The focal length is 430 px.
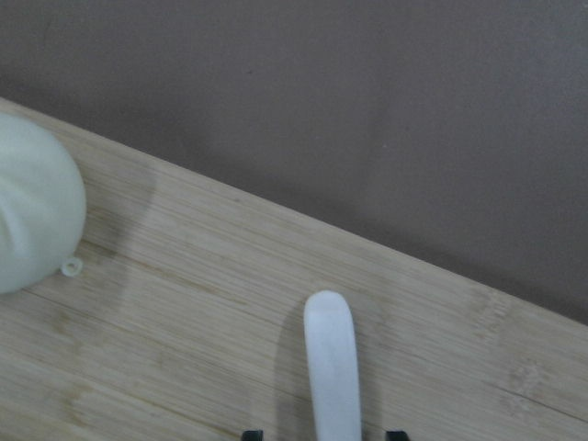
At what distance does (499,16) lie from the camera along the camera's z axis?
0.17 metres

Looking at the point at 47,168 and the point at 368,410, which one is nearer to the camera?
the point at 47,168

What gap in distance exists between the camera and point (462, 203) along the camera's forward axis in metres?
0.17

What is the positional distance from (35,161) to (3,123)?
0.01m

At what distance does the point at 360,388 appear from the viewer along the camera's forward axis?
162mm

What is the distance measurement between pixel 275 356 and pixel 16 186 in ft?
0.34

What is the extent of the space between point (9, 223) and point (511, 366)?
7.03 inches

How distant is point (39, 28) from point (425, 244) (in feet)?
0.59

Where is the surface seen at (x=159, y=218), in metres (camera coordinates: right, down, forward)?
(-0.050, -0.002, 0.159)

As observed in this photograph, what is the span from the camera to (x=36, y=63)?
17.1cm

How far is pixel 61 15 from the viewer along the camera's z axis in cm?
17.1

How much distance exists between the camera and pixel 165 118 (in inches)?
6.78

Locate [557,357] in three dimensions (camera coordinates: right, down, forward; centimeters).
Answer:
(10.1, 5.2, 16.3)

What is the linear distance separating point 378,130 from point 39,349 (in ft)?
0.51

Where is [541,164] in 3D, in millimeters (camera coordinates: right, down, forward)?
(100, -24, 173)

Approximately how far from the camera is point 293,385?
161 mm

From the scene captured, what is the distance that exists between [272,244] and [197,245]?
0.03 m

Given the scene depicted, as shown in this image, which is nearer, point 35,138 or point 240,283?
point 35,138

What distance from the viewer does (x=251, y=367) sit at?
16.1 cm

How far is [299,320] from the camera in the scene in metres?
0.16

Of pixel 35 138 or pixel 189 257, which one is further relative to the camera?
pixel 189 257
